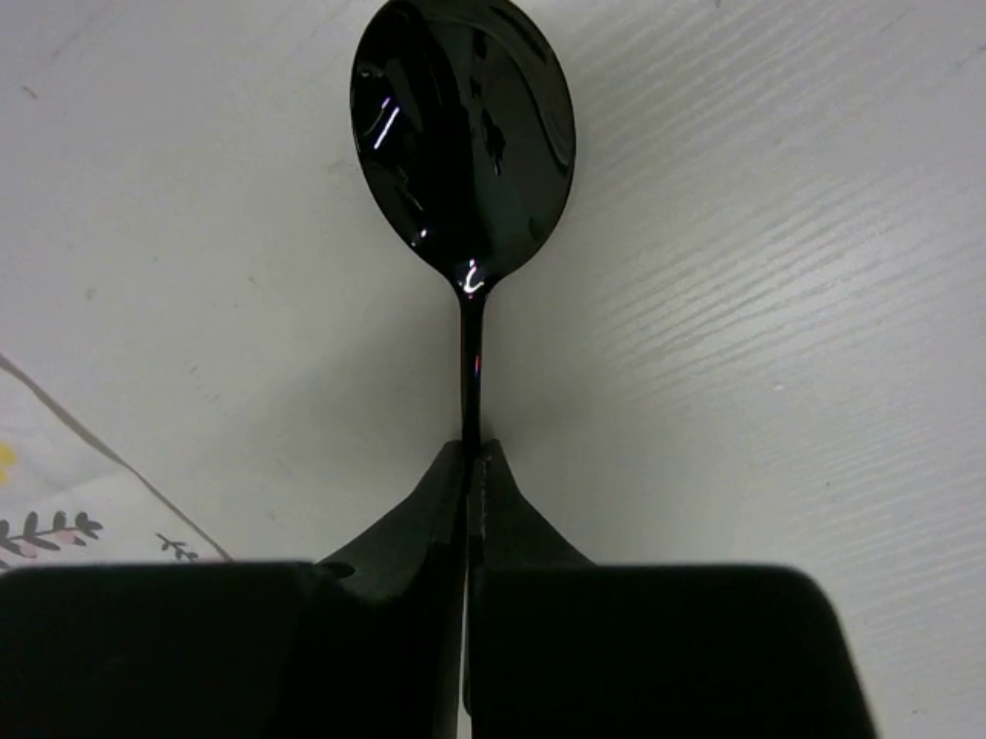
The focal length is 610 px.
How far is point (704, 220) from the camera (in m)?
0.123
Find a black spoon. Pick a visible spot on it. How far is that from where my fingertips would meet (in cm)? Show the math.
Where the fingertips would meet: pixel (474, 452), depth: about 14.9 cm
Black spoon: pixel (459, 103), depth: about 10.2 cm
Forward = object depth - fingertip depth = 10.2 - 14.9 = -4.7 cm
Right of the fingertips: about -0.1 cm
Down from the fingertips: about -6.5 cm
Straight-line distance = sqrt(forward^2 + right^2 + down^2) = sqrt((-4.7)^2 + (-0.1)^2 + (-6.5)^2) = 8.0 cm
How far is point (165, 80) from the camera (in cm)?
11.5
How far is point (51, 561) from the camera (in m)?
0.184
